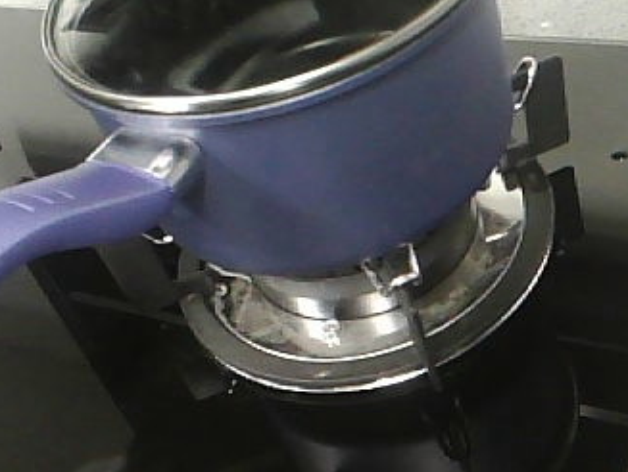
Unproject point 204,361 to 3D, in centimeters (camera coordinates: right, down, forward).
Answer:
(-4.8, 5.6, 42.2)

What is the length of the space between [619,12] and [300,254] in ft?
0.943

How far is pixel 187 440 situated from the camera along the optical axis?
392 mm

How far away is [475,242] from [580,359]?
2.81 inches

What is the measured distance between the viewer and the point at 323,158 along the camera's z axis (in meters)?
0.313

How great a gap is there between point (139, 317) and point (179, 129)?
0.169 meters

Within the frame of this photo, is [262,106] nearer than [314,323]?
Yes

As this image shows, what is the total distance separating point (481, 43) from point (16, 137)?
37.3 centimetres

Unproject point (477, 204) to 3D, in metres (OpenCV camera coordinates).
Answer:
(0.072, -0.014, 0.413)

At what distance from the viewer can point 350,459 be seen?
0.360m

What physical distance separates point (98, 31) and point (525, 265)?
190mm

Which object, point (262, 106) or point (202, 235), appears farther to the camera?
point (202, 235)

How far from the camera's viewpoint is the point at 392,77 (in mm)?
302

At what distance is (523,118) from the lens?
422 millimetres

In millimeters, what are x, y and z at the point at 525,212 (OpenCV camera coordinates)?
(94, -11, 414)

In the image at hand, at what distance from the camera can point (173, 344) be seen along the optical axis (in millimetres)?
436

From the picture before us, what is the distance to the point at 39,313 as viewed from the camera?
48.1 centimetres

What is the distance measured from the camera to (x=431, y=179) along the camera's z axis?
33.3 centimetres

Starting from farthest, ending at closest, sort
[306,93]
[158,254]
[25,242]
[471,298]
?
[158,254], [471,298], [306,93], [25,242]

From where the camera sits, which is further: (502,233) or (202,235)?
(502,233)

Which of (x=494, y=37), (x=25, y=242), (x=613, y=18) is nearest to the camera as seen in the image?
(x=25, y=242)

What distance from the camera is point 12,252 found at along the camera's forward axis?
0.266m

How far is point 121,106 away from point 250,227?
0.193 ft
